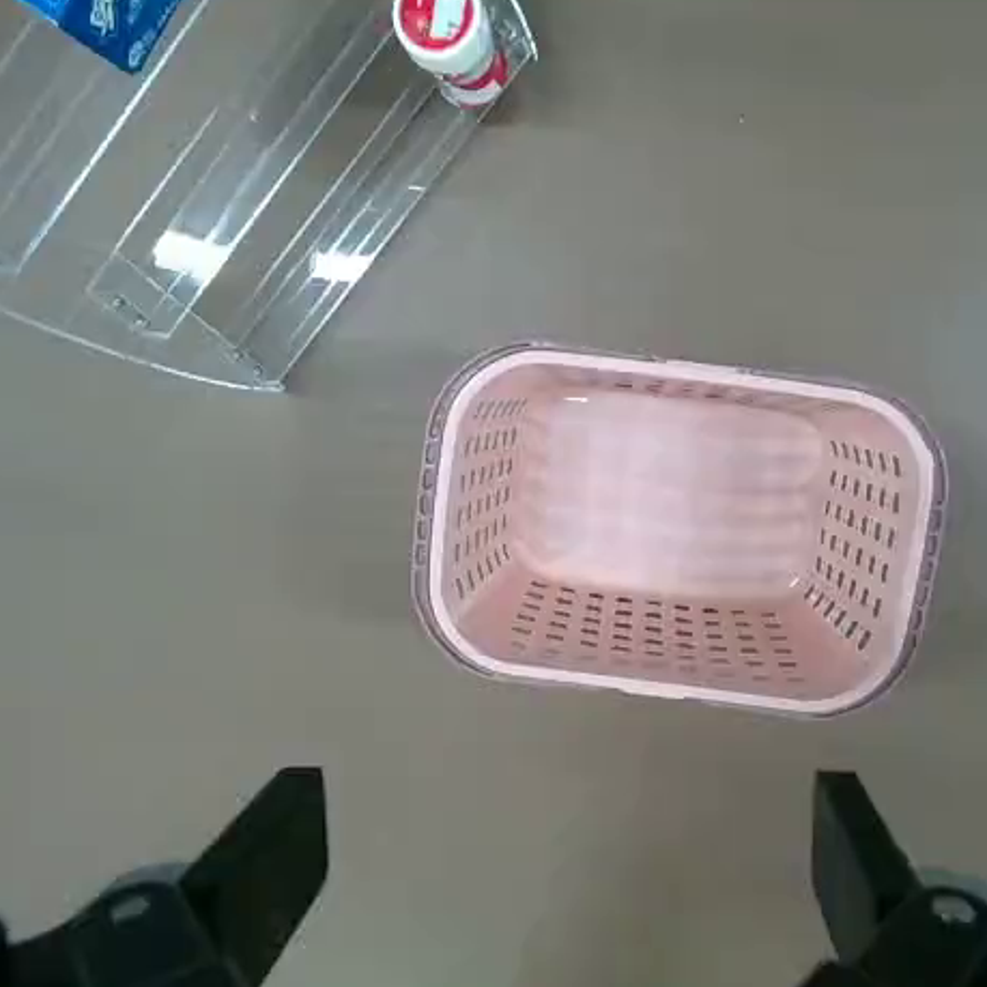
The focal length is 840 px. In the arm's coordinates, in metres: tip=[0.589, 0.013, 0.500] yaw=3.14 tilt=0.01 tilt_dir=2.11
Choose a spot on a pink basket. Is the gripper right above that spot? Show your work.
Pink basket: at (669, 370)
Spot straight below the gripper: (615, 491)
Error right in the image ~ 0.034 m
Error up in the image ~ 0.087 m
Image right, in the arm's axes = (cos(yaw), sin(yaw)) = (cos(3.14), sin(3.14)) = (-1.000, 0.002)
Image up, in the arm's axes = (-sin(yaw), cos(yaw)) = (-0.002, -1.000)
Move = error right * image right + error up * image up = 0.034 * (-1.000, 0.002) + 0.087 * (-0.002, -1.000) = (-0.034, -0.087) m
New position = tip + move = (0.589, 0.013) + (-0.034, -0.087) = (0.555, -0.074) m
Distance to move = sqrt((-0.034)**2 + (-0.087)**2) = 0.093 m
Lined up (within 0.02 m)? 0.093 >= 0.02, so no
